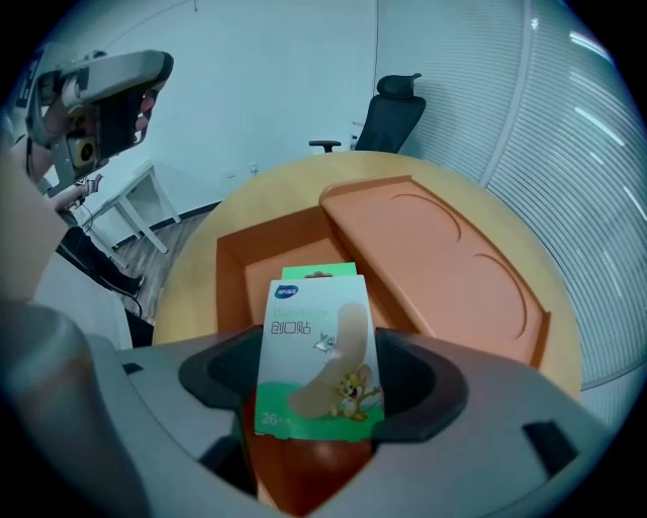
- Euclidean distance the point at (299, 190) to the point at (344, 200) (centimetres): 18.2
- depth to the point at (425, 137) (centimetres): 71.4
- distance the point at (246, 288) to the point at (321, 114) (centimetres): 171.5
